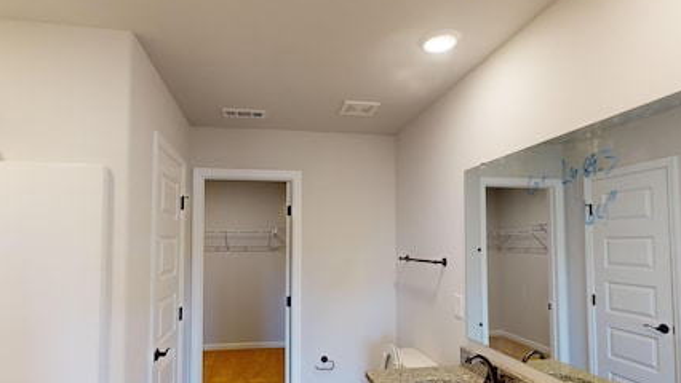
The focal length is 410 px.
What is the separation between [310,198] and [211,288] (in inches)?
110

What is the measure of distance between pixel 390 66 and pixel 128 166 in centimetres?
132

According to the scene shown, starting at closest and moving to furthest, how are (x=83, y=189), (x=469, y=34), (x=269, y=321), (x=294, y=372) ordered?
1. (x=83, y=189)
2. (x=469, y=34)
3. (x=294, y=372)
4. (x=269, y=321)

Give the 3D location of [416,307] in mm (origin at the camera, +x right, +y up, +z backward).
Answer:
(517, -807, -2739)

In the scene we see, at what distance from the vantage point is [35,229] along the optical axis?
57.1 inches

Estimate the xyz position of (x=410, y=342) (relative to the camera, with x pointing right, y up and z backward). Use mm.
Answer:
(494, -1093, -2832)

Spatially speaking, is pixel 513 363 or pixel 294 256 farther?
pixel 294 256

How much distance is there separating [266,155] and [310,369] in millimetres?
1676

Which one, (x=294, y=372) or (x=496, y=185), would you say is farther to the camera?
(x=294, y=372)

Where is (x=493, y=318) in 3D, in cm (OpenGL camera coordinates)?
(71, -60, -186)

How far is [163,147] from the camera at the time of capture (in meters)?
2.22

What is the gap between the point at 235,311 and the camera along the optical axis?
526 centimetres

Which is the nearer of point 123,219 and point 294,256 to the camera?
point 123,219

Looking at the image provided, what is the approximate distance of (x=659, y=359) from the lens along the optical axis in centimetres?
113

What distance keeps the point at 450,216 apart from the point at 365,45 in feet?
3.36

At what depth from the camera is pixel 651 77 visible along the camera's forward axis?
1172mm

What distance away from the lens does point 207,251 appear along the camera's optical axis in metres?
5.16

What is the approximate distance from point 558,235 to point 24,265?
1.97m

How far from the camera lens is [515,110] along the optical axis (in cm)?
178

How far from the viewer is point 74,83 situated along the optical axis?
1.67m

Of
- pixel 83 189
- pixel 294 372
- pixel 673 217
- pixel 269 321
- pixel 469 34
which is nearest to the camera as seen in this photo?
pixel 673 217

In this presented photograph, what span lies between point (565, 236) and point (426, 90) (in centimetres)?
122

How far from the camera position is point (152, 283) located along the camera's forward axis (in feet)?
6.51
